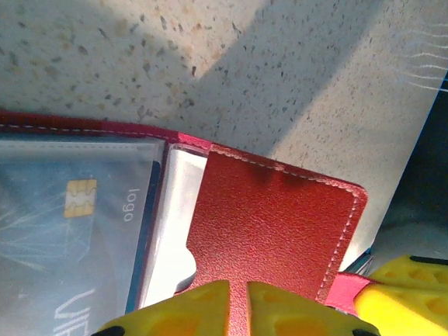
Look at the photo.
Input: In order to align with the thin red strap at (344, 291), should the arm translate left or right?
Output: Looks like right.
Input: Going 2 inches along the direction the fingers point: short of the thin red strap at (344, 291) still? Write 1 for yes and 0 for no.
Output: 0
